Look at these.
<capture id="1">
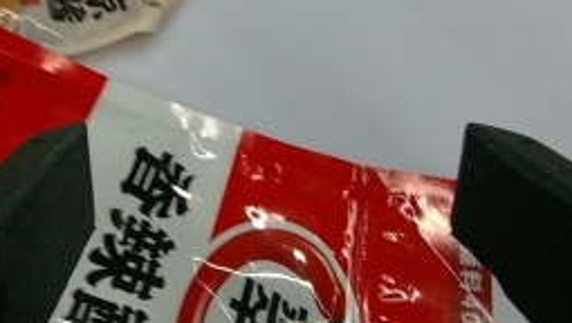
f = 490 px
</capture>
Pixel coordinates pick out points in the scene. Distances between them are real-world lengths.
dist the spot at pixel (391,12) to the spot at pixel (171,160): 152 millimeters
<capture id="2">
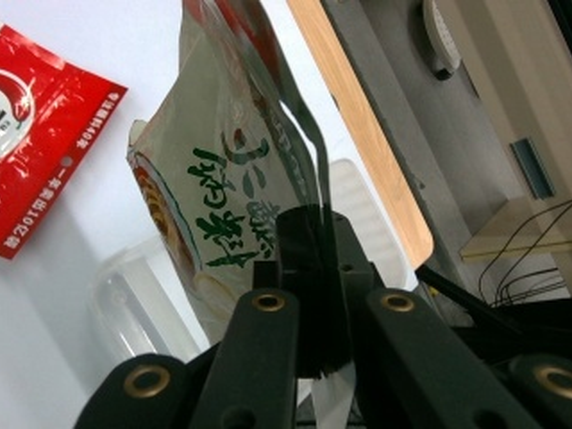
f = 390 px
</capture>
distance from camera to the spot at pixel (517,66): 1225 millimeters
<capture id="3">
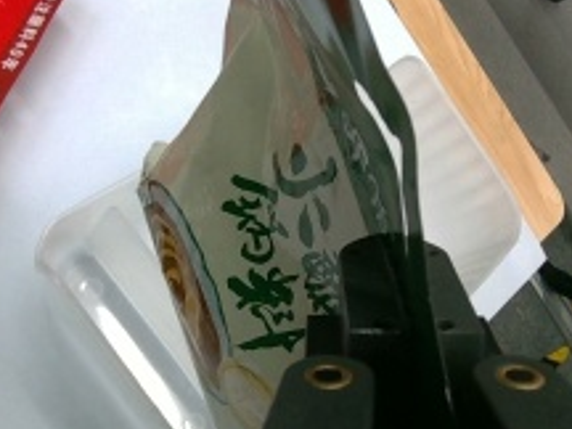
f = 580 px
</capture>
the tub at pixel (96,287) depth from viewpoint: 302 millimeters
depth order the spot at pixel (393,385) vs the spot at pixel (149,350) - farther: the spot at pixel (149,350)
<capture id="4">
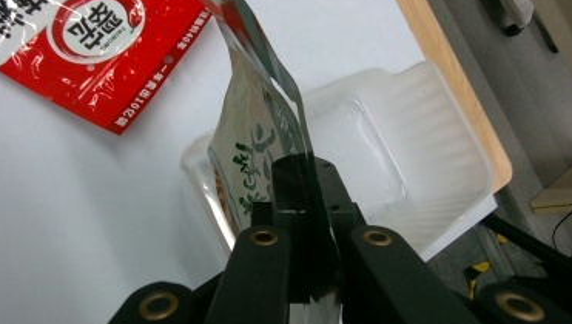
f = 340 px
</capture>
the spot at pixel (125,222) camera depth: 245 millimeters
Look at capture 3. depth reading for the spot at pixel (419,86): 339 millimeters
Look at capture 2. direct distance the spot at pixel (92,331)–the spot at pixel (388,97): 1530 millimeters
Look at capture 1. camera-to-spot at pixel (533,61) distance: 284 millimeters
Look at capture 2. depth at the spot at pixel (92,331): 275 millimeters
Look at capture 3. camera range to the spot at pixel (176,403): 297 millimeters
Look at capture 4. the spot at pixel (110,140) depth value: 254 millimeters
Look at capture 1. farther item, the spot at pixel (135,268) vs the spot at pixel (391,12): the spot at pixel (391,12)
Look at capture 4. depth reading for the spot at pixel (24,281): 211 millimeters
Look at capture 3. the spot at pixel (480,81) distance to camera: 533 millimeters
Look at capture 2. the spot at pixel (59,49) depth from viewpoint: 308 millimeters
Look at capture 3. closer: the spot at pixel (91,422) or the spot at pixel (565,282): the spot at pixel (91,422)
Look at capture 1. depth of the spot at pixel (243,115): 205 millimeters
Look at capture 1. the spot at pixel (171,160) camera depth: 183 millimeters
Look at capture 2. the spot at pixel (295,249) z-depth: 88 millimeters
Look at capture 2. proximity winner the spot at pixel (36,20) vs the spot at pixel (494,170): the spot at pixel (36,20)
